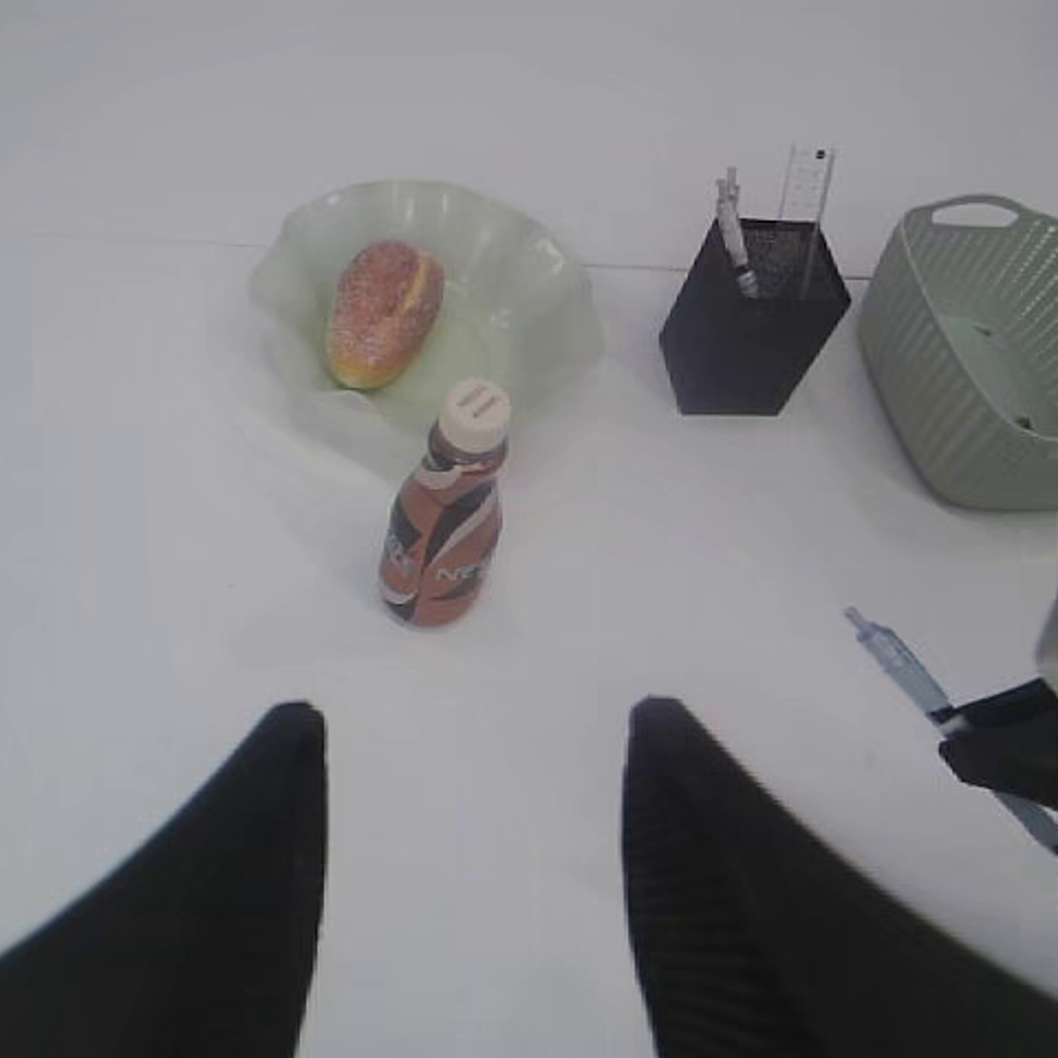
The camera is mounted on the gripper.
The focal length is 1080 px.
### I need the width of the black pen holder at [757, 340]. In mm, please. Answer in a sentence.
The real width of the black pen holder at [757, 340] is roughly 95 mm.

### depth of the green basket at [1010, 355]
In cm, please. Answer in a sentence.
The green basket at [1010, 355] has a depth from the camera of 80.4 cm.

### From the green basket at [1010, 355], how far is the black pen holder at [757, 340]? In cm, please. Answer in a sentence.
The distance of the green basket at [1010, 355] from the black pen holder at [757, 340] is about 26.4 cm.

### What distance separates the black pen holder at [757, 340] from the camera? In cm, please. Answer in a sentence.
In camera coordinates, the black pen holder at [757, 340] has a depth of 66.5 cm.

